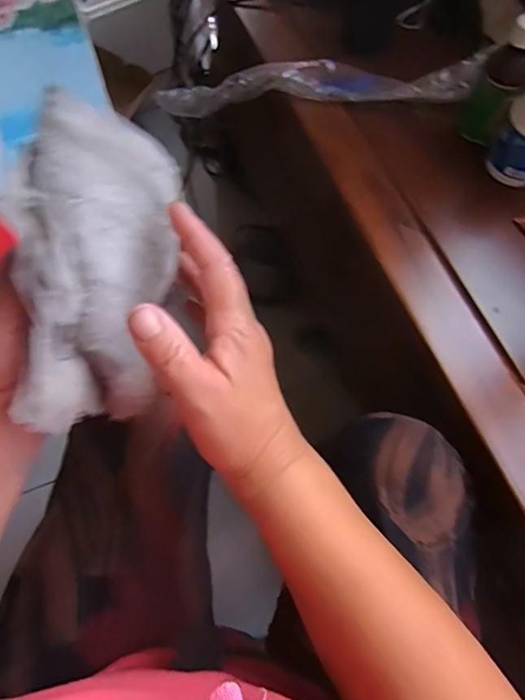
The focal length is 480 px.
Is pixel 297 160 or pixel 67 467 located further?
pixel 297 160

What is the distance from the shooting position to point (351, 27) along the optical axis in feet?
2.16

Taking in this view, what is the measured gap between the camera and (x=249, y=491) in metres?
0.27

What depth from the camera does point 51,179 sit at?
26.0cm

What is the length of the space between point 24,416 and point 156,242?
0.13m

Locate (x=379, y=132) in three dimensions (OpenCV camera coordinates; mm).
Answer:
(145, -271, 600)

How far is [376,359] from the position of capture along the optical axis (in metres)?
0.85

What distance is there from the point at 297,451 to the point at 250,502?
39 millimetres

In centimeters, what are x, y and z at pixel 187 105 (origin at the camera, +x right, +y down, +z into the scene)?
(-10.3, -33.6, 66.1)

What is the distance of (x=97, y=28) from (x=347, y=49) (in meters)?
0.64

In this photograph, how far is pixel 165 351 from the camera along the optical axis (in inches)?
9.24

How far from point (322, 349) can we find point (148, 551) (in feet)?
1.93

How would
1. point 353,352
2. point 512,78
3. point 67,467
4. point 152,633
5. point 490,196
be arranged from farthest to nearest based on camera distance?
point 353,352
point 490,196
point 512,78
point 67,467
point 152,633

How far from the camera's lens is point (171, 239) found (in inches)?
12.10

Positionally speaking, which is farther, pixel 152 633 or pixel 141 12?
pixel 141 12

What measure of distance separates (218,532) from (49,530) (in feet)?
1.49

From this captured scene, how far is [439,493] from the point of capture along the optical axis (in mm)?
377

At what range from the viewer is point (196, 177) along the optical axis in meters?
1.11

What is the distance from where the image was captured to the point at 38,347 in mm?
248

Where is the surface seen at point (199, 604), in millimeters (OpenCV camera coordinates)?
(-52, 211, 399)

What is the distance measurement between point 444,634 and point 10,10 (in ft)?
2.55

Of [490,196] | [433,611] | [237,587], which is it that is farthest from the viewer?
[237,587]
